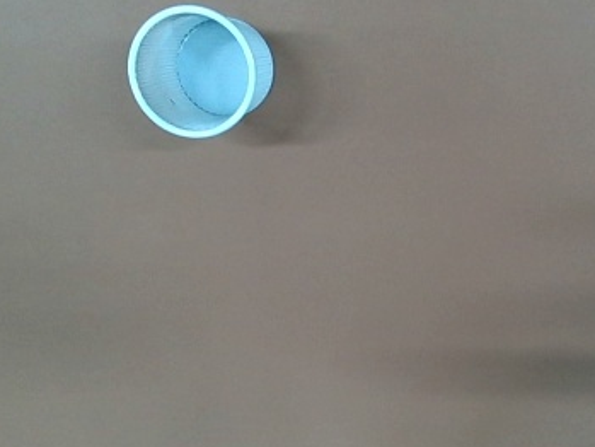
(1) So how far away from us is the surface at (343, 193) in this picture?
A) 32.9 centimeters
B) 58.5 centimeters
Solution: B)
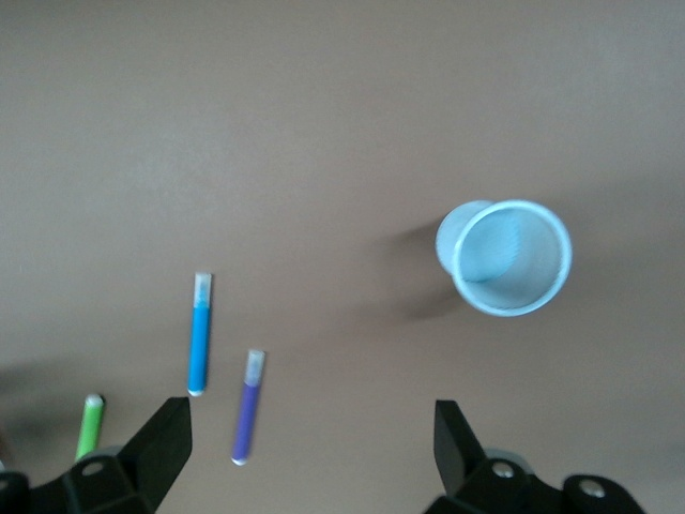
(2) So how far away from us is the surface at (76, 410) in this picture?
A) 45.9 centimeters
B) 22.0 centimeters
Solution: A)
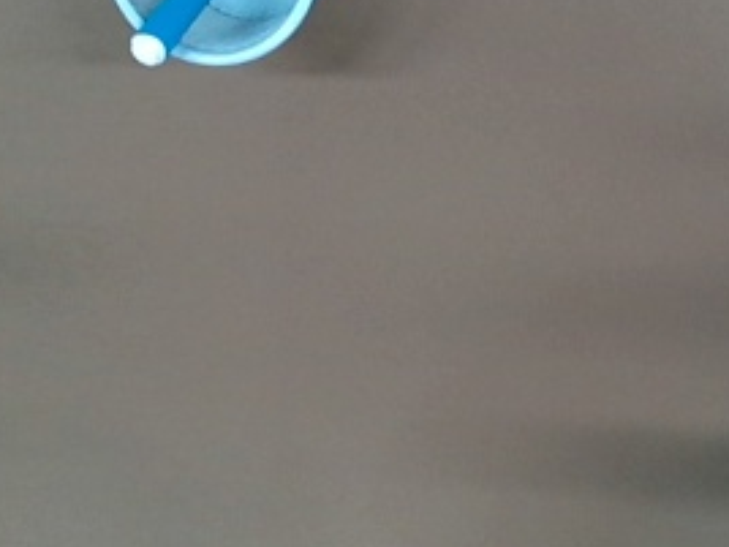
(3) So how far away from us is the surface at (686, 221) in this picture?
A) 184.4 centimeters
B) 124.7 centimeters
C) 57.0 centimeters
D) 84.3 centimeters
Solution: C)
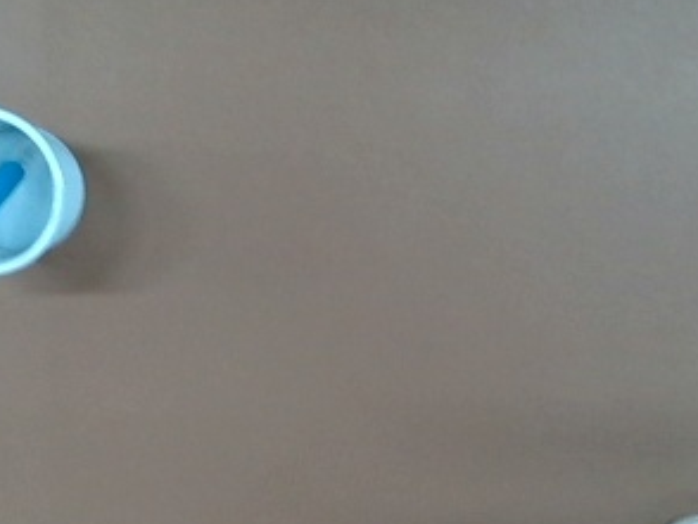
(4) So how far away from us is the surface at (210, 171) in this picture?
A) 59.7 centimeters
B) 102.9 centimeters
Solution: A)
